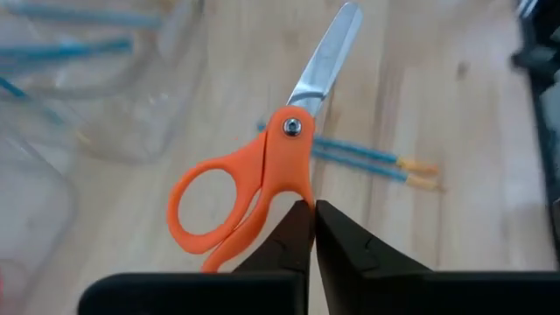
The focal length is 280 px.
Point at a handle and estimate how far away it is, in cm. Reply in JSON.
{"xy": [241, 163], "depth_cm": 11.0}
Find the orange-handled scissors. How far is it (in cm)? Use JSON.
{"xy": [267, 167], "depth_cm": 10.5}
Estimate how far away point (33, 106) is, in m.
0.226
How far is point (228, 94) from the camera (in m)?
0.262
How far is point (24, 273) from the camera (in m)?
0.183
